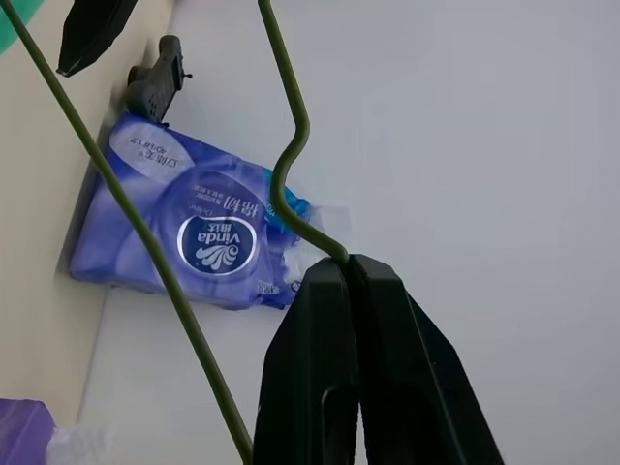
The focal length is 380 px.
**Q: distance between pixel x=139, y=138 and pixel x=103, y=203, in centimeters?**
10.9 cm

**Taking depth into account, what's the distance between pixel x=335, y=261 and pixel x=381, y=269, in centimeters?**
1.3 cm

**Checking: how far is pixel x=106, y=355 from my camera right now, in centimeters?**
61.5 cm

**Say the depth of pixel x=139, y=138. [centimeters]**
53.7 cm

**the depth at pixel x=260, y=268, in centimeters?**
61.9 cm

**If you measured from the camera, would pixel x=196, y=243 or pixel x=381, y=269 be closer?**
pixel x=381, y=269

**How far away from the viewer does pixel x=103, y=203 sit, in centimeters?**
49.3 cm

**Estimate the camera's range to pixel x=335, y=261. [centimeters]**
9.2 cm

